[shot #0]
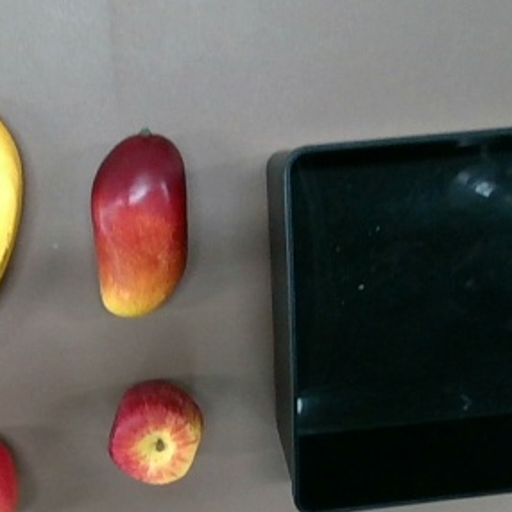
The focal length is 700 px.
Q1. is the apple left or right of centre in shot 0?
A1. left

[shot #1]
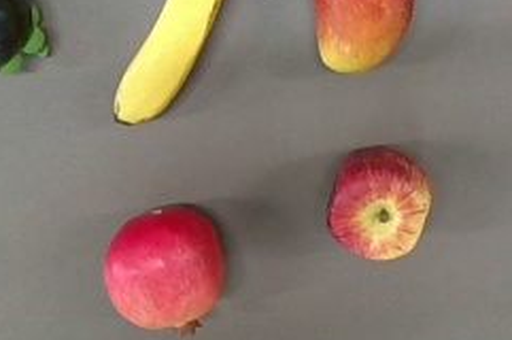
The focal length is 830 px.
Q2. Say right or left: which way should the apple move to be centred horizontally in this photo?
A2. left

